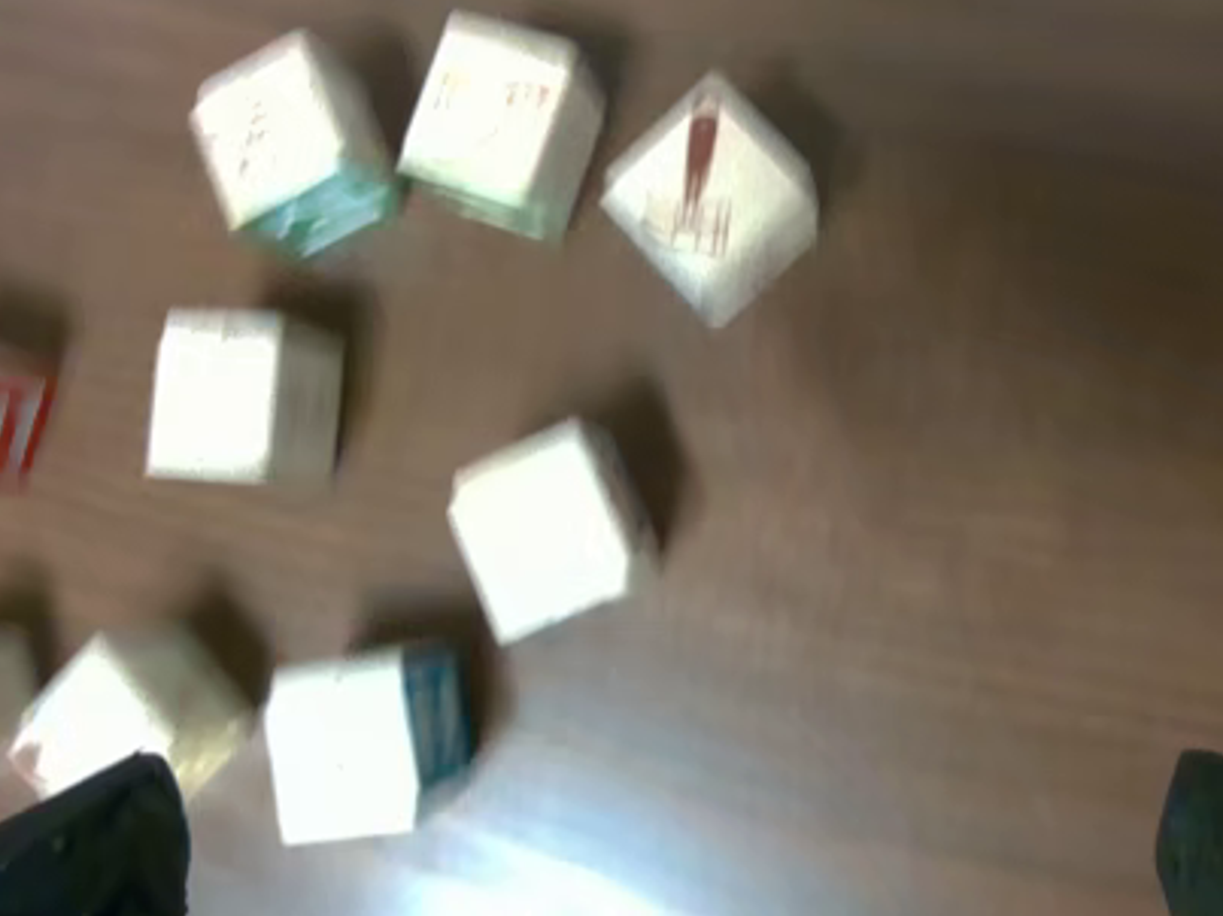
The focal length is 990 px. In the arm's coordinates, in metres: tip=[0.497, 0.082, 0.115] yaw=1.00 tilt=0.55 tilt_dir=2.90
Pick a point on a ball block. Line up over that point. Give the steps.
Ball block: at (708, 186)
Where the gripper would land: (765, 691)
Offset right in the image ~ -0.007 m
Offset up in the image ~ 0.100 m
Image right, in the arm's axes = (cos(yaw), sin(yaw)) = (cos(1.00), sin(1.00)) = (0.540, 0.841)
Image up, in the arm's axes = (-sin(yaw), cos(yaw)) = (-0.841, 0.540)
Move = offset right * image right + offset up * image up = -0.007 * (0.540, 0.841) + 0.100 * (-0.841, 0.540) = (-0.088, 0.048) m
Target = tip + move = (0.497, 0.082) + (-0.088, 0.048) = (0.409, 0.130) m
Length of the move = sqrt((-0.088)**2 + 0.048**2) = 0.100 m
Lined up before moving (within 0.02 m)? 0.100 >= 0.02, so no
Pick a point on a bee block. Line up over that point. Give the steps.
Bee block: at (283, 119)
Where the gripper would land: (765, 691)
Offset right in the image ~ -0.099 m
Offset up in the image ~ 0.122 m
Image right, in the arm's axes = (cos(yaw), sin(yaw)) = (cos(1.00), sin(1.00)) = (0.540, 0.841)
Image up, in the arm's axes = (-sin(yaw), cos(yaw)) = (-0.841, 0.540)
Move = offset right * image right + offset up * image up = -0.099 * (0.540, 0.841) + 0.122 * (-0.841, 0.540) = (-0.156, -0.017) m
Target = tip + move = (0.497, 0.082) + (-0.156, -0.017) = (0.341, 0.065) m
Length of the move = sqrt((-0.156)**2 + (-0.017)**2) = 0.157 m
Lined up before moving (within 0.02 m)? 0.157 >= 0.02, so no
